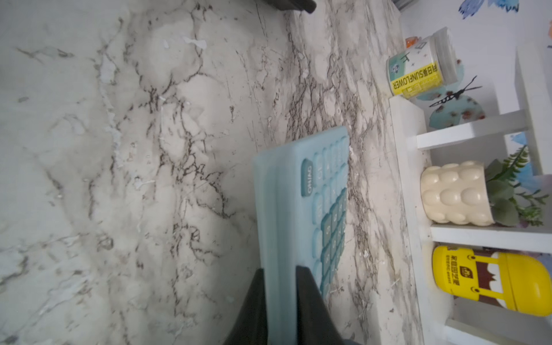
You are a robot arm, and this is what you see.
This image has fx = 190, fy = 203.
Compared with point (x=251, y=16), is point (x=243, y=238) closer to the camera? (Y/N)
Y
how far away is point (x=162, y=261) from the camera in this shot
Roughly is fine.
Approximately 107 millimetres
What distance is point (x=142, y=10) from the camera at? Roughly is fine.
Approximately 117 millimetres
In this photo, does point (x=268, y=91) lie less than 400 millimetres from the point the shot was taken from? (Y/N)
Y
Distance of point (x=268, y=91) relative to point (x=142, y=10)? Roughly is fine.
Approximately 95 millimetres
